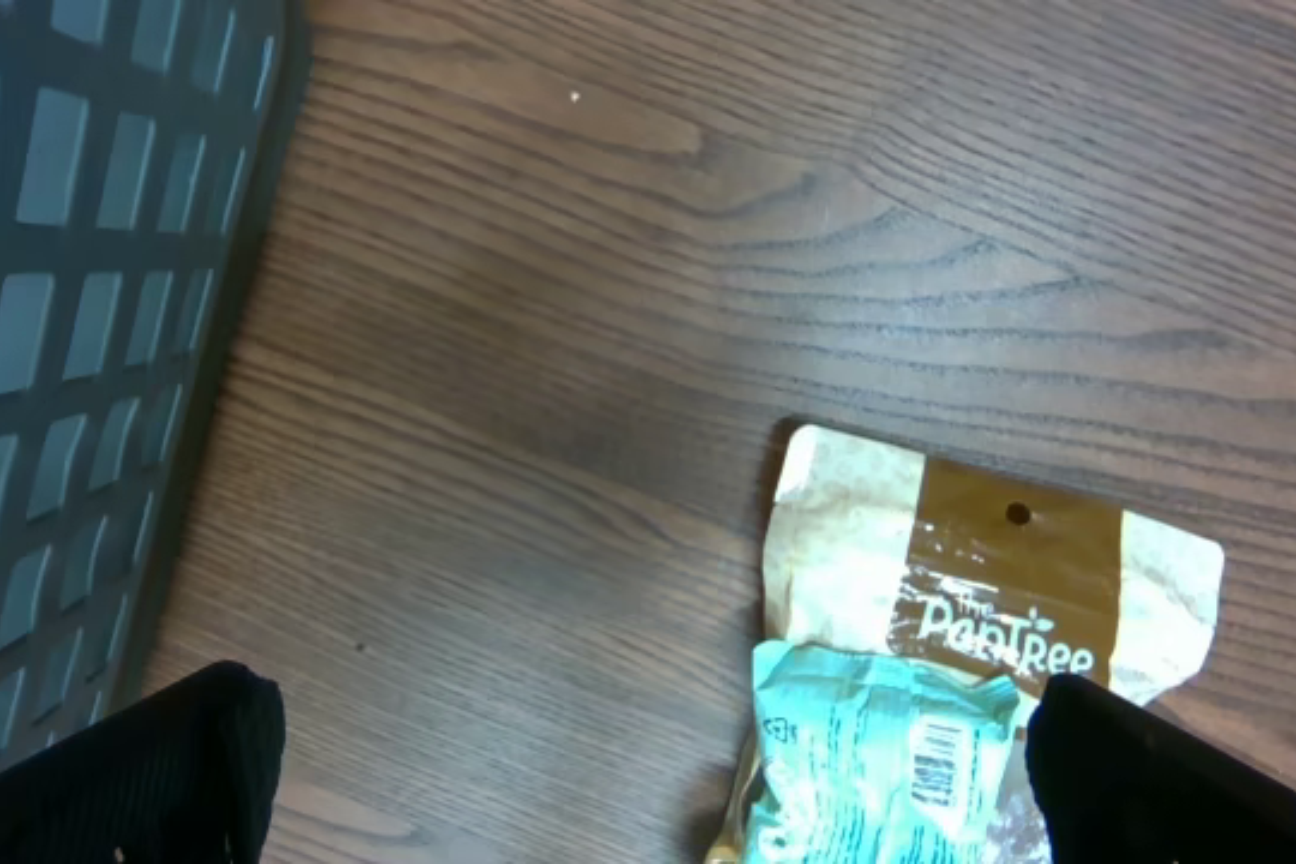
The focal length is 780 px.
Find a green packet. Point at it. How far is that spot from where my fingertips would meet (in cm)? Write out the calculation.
Where the fingertips would meet: at (636, 710), depth: about 9.5 cm
Green packet: at (884, 735), depth: about 23.5 cm
Ahead = object depth - fingertip depth = 23.5 - 9.5 = 14.0 cm
Right of the fingertips: about 7.4 cm
Down from the fingertips: about 5.8 cm
Total distance = sqrt(ahead^2 + right^2 + down^2) = sqrt(14.0^2 + 7.4^2 + 5.8^2) = 16.9 cm
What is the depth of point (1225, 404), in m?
0.260
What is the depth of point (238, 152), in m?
0.235
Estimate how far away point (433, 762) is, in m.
0.302
